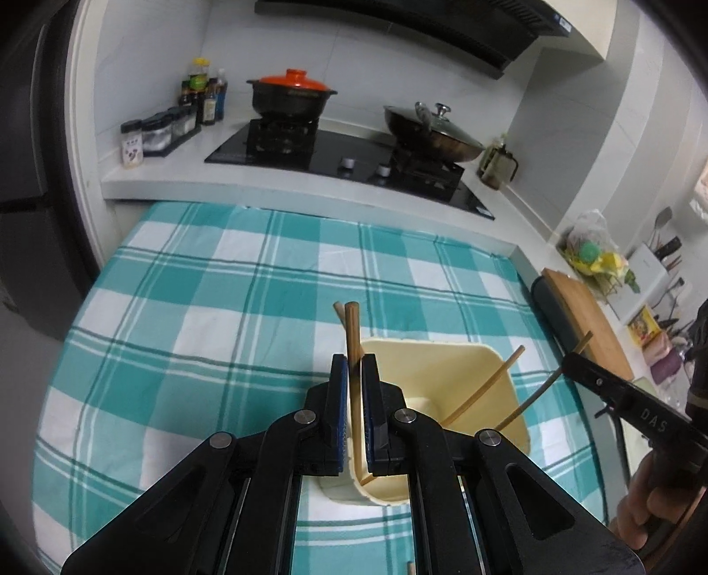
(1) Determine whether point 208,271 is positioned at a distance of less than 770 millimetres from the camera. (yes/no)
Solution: yes
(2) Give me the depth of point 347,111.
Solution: 856 millimetres
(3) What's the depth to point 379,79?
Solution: 764 millimetres
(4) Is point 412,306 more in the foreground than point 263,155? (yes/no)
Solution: yes
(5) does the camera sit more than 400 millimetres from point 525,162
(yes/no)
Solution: yes
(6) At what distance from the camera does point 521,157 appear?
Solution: 831 millimetres
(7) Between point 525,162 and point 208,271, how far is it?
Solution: 1098 millimetres
